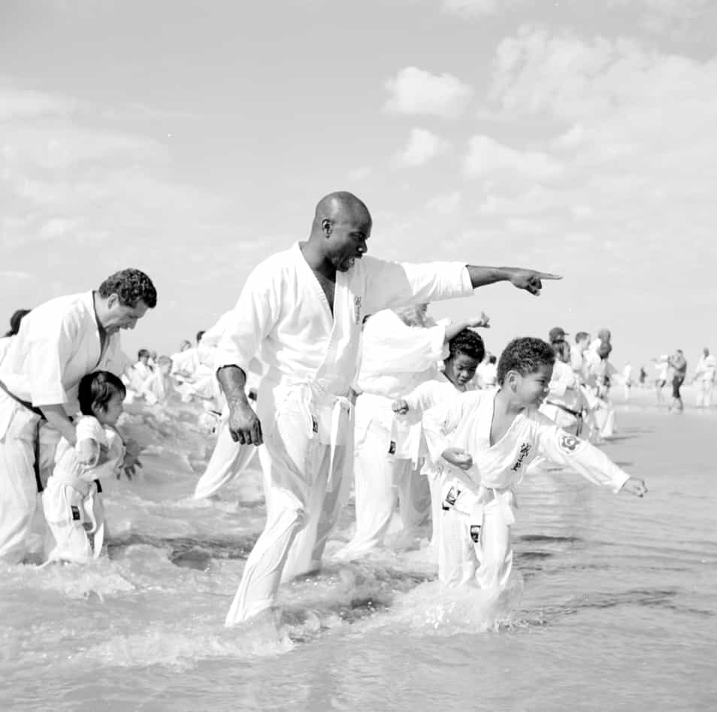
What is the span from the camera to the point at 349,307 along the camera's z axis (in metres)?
5.18

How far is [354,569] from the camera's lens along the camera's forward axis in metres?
6.71

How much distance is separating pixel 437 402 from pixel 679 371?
27547mm

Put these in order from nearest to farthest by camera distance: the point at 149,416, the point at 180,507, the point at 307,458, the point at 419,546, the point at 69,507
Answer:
the point at 307,458 → the point at 69,507 → the point at 419,546 → the point at 180,507 → the point at 149,416

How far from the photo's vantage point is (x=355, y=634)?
5.11m

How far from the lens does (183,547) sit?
26.3 feet

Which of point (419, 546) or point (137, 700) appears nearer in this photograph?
point (137, 700)

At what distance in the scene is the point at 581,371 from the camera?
18266mm

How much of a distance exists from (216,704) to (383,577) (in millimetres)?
2782

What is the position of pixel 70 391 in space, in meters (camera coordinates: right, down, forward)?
(-1.70, 0.21, 6.18)

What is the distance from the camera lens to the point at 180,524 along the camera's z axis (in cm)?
937

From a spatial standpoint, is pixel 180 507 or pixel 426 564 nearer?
pixel 426 564

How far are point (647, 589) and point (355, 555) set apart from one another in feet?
6.69

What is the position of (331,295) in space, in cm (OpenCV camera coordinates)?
(-14, -30, 519)

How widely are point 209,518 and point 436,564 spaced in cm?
332

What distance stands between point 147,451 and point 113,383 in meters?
9.72

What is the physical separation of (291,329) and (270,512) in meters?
0.89

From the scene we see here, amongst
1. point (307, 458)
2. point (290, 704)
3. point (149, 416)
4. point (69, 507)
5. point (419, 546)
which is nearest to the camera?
point (290, 704)

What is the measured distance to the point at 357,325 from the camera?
5254 mm

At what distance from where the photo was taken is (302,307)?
509 cm

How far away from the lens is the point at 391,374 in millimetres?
7680

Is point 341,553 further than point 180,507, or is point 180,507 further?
point 180,507

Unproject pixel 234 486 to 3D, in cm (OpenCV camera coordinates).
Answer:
(-149, 156, 1254)
